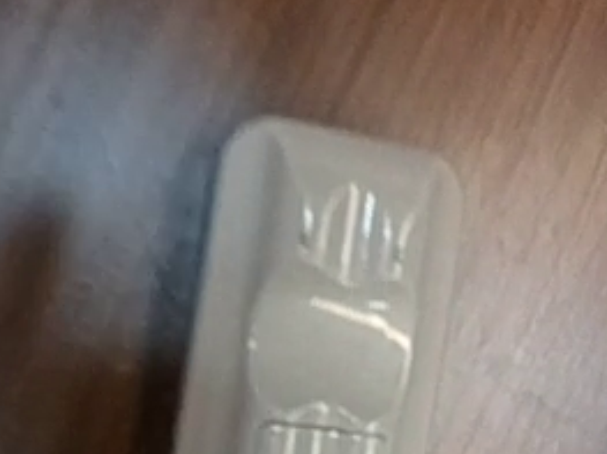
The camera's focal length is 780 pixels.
Operator: The surface at (x=499, y=240) and the surface at (x=303, y=171): which is further from the camera? Format: JSON
Robot: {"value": "surface at (x=499, y=240)"}
Operator: The surface at (x=481, y=418) and the surface at (x=47, y=402): which is further from the camera? Format: JSON
Robot: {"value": "surface at (x=481, y=418)"}
Operator: Give the depth of the surface at (x=181, y=26) relative to the camera. Use centimeters. A rough figure will do. Format: JSON
Robot: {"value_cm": 16}
Operator: How far back from the lens is the surface at (x=471, y=303)? Use centimeters. A rough figure will do. Format: JSON
Robot: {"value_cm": 17}
Operator: Measure the surface at (x=471, y=303) to the surface at (x=47, y=402), straight line. Use centimeters. A rough figure will do. Format: JSON
Robot: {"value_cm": 9}
Operator: I need to know: is the surface at (x=478, y=342) over 30 cm from the camera? Format: JSON
Robot: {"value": false}
